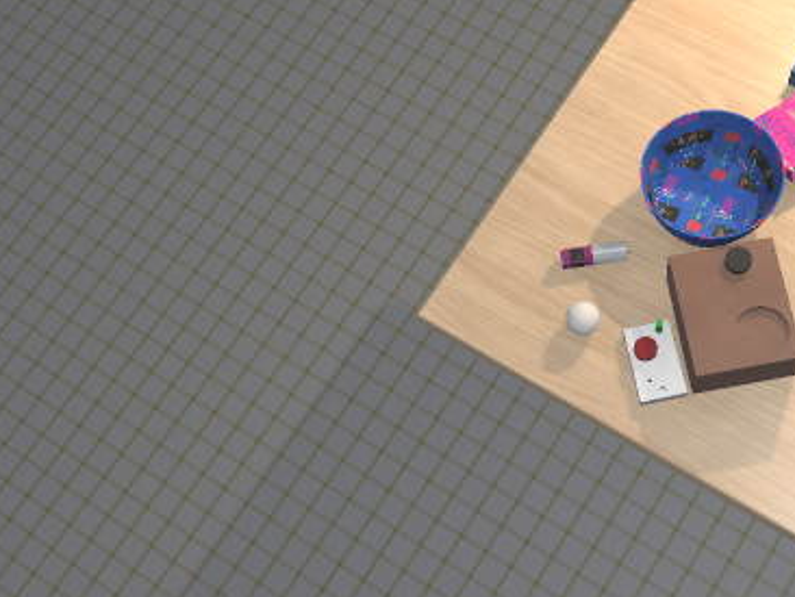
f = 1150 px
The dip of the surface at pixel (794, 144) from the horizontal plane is 14 deg.
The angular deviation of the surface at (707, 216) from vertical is 90 deg.
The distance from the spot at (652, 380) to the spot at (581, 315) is 0.10 m.
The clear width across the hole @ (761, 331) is 0.05 m.
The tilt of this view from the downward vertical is 24 deg.
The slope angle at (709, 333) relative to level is 0 deg.
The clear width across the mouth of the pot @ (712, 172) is 0.14 m.
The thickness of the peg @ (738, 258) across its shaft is 0.03 m.
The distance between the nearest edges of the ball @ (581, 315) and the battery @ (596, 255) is 0.04 m.
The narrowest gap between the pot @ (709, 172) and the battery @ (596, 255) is 0.04 m.
